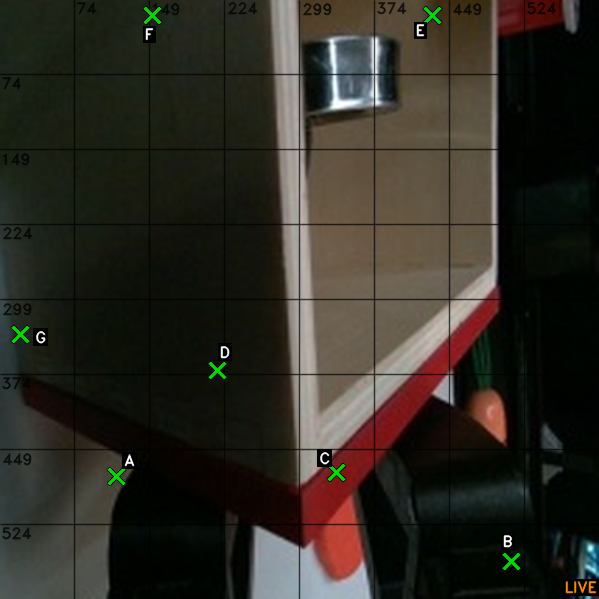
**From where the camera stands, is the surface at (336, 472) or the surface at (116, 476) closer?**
surface at (336, 472)

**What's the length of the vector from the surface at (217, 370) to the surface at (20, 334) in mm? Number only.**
59

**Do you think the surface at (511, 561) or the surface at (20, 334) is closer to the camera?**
surface at (511, 561)

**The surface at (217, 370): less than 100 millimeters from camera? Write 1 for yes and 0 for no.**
1

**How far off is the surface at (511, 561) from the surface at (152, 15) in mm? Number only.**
84

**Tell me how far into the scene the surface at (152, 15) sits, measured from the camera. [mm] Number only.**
61

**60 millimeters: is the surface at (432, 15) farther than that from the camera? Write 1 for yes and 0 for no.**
1

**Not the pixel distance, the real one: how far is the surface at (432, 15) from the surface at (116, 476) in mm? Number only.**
129

